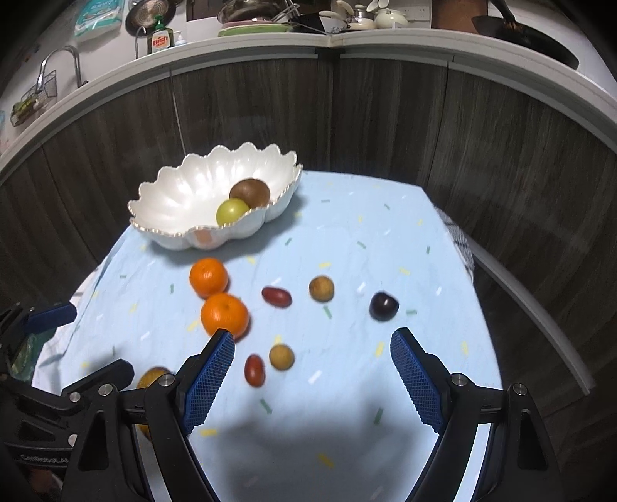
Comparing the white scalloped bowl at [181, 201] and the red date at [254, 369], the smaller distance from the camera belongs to the red date.
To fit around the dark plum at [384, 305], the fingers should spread 2.9 cm.
